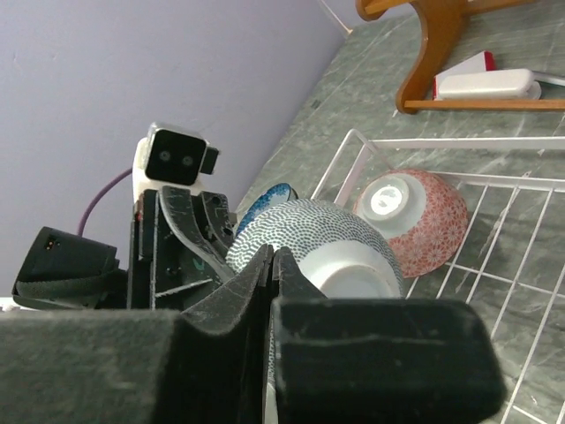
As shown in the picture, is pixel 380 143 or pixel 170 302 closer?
pixel 170 302

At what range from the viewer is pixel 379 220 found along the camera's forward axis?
31.7cm

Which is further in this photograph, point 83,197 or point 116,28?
point 83,197

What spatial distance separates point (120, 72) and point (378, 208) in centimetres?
53.8

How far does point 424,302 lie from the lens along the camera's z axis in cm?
3.4

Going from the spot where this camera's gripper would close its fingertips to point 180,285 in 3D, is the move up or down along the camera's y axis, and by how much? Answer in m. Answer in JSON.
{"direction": "down", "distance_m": 0.030}

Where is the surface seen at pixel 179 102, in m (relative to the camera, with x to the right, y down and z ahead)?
(-0.214, -0.209, 0.675)

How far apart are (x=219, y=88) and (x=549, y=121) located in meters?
0.56

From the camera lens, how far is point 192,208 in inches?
9.46

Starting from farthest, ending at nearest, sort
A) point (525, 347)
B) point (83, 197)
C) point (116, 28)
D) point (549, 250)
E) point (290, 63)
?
point (290, 63), point (83, 197), point (116, 28), point (549, 250), point (525, 347)

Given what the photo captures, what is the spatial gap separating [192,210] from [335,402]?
0.719ft

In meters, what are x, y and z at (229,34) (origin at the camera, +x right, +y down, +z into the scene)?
(-0.118, -0.347, 0.686)

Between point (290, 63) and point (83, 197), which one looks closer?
point (83, 197)

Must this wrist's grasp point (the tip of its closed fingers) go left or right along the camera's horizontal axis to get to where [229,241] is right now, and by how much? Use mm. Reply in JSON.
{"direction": "left", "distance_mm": 36}

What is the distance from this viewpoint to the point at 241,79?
72.1 cm

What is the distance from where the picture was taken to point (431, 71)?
19.54 inches

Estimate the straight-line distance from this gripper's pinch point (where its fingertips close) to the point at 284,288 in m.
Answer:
0.06

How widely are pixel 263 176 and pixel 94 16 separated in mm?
405

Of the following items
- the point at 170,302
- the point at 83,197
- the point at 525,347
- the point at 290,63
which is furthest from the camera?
the point at 290,63

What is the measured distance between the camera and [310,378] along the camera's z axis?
29 mm

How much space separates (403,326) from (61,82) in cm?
70.7

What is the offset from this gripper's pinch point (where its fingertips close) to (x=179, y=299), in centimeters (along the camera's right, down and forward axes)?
(-6.3, 3.8, 6.0)

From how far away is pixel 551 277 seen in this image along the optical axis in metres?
0.29

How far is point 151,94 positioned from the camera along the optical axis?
2.122ft

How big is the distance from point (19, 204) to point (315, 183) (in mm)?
510

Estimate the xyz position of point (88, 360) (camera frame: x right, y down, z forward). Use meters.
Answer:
(-0.018, 0.013, 0.031)

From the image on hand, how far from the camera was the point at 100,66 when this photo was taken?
0.60 m
